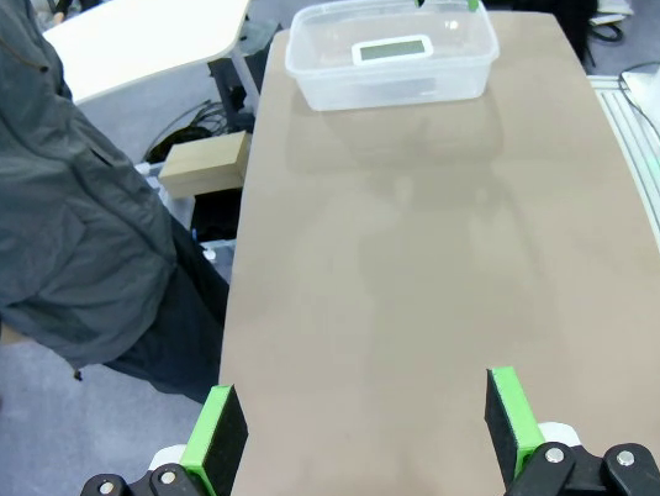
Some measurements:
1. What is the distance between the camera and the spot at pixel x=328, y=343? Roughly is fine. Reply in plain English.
Estimated at 53 centimetres.
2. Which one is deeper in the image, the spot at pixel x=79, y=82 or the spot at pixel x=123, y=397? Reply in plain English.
the spot at pixel x=123, y=397
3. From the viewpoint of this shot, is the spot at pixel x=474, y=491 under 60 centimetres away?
yep
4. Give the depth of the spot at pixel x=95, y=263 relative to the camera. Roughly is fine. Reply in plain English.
Roughly 55 centimetres.
